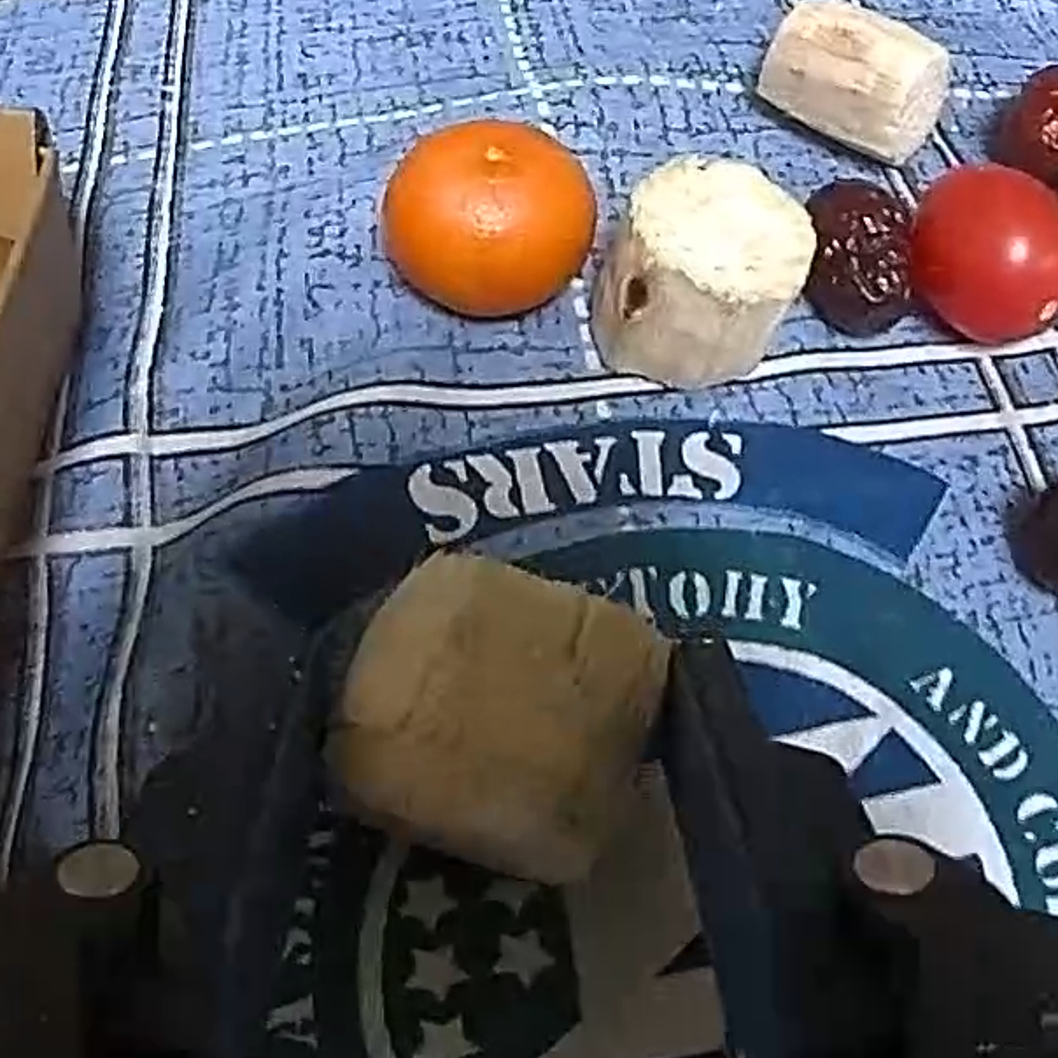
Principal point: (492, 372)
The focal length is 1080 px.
> Tell me the coordinates of the beige chunk in the camera's frame of reference, where the axes are x right, y down, z forward, in centimetres.
0.0, 3.4, 10.6
